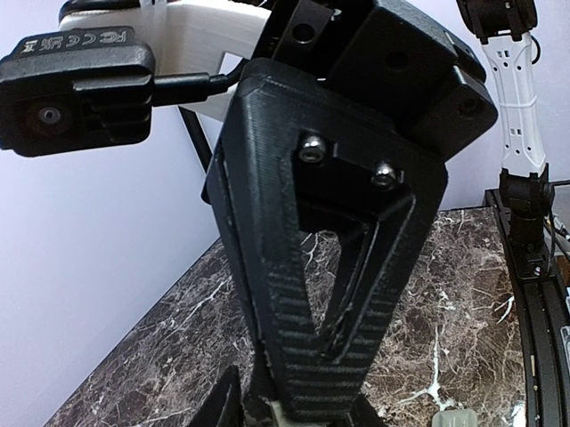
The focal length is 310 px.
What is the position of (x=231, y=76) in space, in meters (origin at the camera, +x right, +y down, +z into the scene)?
(-0.015, -0.044, 0.089)

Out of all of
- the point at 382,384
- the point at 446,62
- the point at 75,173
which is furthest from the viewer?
the point at 75,173

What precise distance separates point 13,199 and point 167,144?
0.442 meters

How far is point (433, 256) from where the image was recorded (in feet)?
1.589

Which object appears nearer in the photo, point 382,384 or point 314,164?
point 314,164

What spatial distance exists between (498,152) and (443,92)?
669 millimetres

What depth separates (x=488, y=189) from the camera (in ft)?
1.951

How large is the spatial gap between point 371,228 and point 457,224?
0.551 meters

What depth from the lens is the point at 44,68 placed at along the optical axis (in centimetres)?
5.5

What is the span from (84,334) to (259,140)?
0.663m

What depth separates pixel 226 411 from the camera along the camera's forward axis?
0.066m

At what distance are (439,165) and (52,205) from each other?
658 millimetres

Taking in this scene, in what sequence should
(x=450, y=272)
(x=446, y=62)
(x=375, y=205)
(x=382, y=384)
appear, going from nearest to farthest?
(x=446, y=62) → (x=375, y=205) → (x=382, y=384) → (x=450, y=272)

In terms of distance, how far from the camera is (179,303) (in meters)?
0.627

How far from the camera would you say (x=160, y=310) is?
0.624 metres

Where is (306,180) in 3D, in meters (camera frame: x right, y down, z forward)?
(0.008, -0.009, 0.079)

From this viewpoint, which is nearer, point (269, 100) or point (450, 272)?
point (269, 100)

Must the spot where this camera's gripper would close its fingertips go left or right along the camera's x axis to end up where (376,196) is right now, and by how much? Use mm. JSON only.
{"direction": "right", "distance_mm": 25}

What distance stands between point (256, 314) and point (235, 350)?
17.22 inches

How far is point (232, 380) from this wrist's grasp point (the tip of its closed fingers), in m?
0.022

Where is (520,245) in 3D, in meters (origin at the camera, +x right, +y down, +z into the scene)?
(0.400, 0.050, 0.391)

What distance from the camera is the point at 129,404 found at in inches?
15.56

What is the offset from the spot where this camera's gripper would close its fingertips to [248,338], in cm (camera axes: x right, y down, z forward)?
(-4.9, 14.8, 37.8)

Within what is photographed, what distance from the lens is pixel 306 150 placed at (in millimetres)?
70

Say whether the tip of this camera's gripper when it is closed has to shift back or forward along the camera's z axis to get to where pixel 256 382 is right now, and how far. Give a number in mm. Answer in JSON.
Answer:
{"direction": "back", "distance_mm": 28}

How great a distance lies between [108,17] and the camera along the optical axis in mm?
65
